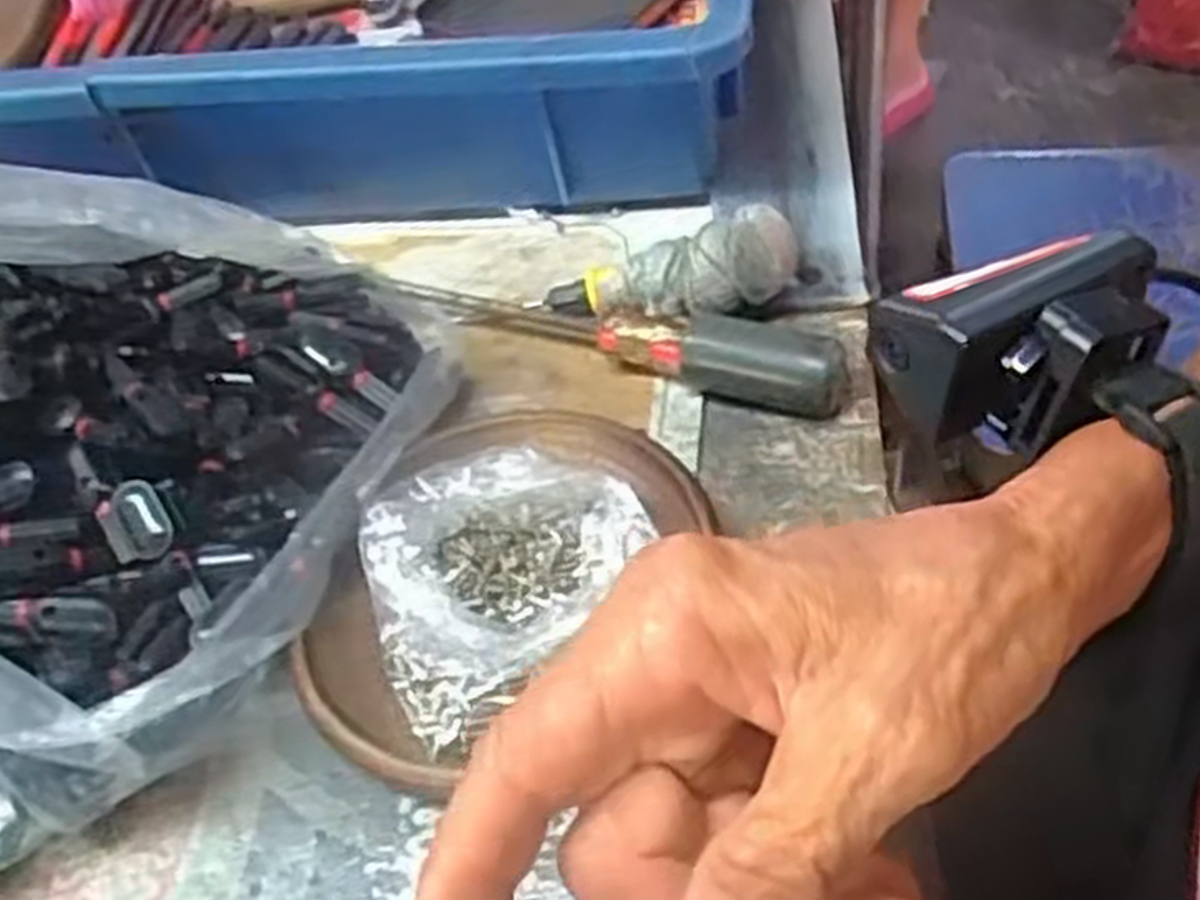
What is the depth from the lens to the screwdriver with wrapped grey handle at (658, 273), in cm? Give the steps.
Edges: (543, 302), (791, 226)
Physical size parallel to the image plane ≈ 8.7 cm
Size in the image = √((791 − 543)² + (302 − 226)²) = 259 px
Focal length ≈ 1230 px
Distance from the camera = focal length × physical size ÷ size in the image = 1230 × 8.7 ÷ 259 = 41.3 cm
